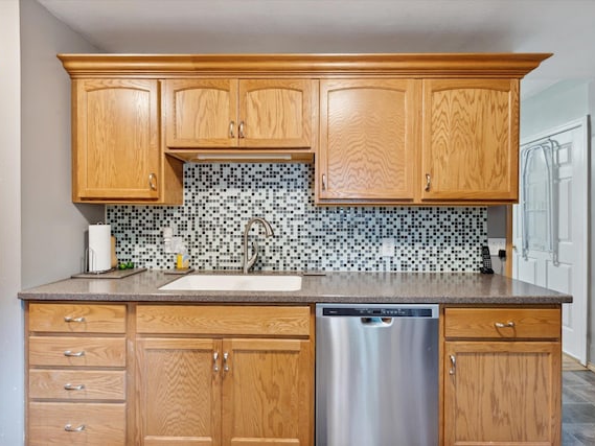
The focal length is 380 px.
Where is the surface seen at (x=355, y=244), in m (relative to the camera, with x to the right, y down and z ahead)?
(0.38, 0.14, 2.47)

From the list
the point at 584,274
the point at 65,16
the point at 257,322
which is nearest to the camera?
the point at 257,322

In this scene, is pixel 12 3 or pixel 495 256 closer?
pixel 12 3

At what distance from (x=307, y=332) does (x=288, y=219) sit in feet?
2.95

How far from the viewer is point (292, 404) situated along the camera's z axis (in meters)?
1.78

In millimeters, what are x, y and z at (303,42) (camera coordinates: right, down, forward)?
(41, -1140, 2383)

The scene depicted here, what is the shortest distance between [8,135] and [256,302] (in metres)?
1.43

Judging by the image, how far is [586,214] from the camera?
315 centimetres

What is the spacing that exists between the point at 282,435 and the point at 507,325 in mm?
1171

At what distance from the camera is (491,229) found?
245 cm

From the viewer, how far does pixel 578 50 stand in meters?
2.48

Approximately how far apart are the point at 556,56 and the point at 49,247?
339cm

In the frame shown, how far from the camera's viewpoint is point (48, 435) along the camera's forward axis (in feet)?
6.05

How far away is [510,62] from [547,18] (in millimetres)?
331

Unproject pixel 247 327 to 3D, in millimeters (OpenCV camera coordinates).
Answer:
(-236, 494, 1793)

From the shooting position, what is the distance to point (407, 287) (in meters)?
1.93

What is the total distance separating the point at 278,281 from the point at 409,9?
5.54 feet

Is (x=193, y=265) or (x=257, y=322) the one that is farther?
(x=193, y=265)

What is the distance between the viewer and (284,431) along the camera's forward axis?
1.78 m

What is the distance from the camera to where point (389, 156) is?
2112mm

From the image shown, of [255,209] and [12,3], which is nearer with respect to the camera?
[12,3]

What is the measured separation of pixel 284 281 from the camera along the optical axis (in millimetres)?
2333

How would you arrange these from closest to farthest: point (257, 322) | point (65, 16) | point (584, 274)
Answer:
1. point (257, 322)
2. point (65, 16)
3. point (584, 274)
